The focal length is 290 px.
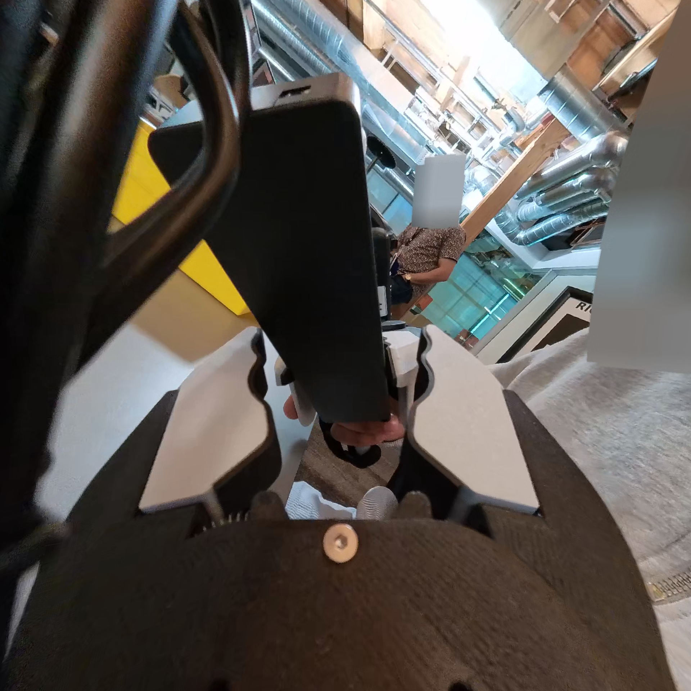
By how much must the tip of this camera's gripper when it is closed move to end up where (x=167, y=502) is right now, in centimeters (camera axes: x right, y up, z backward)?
(-3.5, -4.1, 8.5)

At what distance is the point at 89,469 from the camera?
130 millimetres

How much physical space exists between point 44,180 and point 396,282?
2396mm

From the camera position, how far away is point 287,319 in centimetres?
10.8

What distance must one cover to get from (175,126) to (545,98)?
3079 millimetres

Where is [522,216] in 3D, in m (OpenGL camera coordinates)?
(2.160, 1.576, -3.532)

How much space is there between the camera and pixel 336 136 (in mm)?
59

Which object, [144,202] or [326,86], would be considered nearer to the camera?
[326,86]

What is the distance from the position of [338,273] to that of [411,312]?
456.0 centimetres

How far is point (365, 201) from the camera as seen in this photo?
0.231 feet

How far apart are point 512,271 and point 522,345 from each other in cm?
497.3

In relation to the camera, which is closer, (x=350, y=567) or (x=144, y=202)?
(x=350, y=567)

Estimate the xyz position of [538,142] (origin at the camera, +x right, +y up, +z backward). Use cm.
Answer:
(167.4, 175.8, -250.9)

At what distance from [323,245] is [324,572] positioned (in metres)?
0.073

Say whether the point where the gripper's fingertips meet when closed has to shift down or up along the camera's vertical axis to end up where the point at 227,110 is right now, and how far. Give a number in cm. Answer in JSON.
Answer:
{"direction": "up", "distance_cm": 3.2}

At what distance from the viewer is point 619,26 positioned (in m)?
2.186

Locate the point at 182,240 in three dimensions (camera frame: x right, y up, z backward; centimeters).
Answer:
(-2.6, 1.7, -4.7)

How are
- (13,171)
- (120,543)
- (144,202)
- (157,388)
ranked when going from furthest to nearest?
1. (144,202)
2. (157,388)
3. (120,543)
4. (13,171)

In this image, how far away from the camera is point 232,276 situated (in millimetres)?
91

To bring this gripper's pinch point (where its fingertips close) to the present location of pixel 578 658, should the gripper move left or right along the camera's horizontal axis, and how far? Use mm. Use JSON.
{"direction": "right", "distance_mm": 32}

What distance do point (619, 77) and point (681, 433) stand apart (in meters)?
3.299

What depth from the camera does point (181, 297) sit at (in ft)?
1.013

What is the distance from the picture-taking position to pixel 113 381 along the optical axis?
173 millimetres

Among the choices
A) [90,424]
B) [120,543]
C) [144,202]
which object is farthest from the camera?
[144,202]

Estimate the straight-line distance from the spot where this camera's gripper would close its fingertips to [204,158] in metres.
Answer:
0.100

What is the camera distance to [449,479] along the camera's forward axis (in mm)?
64
